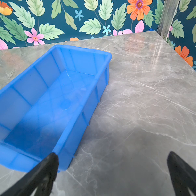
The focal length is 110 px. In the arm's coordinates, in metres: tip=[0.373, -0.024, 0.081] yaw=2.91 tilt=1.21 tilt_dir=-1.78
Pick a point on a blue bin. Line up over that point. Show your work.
Blue bin: at (42, 105)
Where the gripper would land: (111, 173)
Error right in the image ≈ -0.132 m
Error up in the image ≈ 0.106 m
Image right, in the arm's axes = (cos(yaw), sin(yaw)) = (cos(2.91), sin(2.91)) = (-0.973, 0.230)
Image up, in the arm's axes = (-sin(yaw), cos(yaw)) = (-0.230, -0.973)
Move = error right · image right + error up · image up = -0.132 · (-0.973, 0.230) + 0.106 · (-0.230, -0.973) = (0.104, -0.133) m
New position = tip + move = (0.373, -0.024) + (0.104, -0.133) = (0.477, -0.157) m
Length of the move = √(0.104² + (-0.133)²) = 0.169 m
Lined up to begin with (within 0.02 m)? 0.169 ≥ 0.02, so no
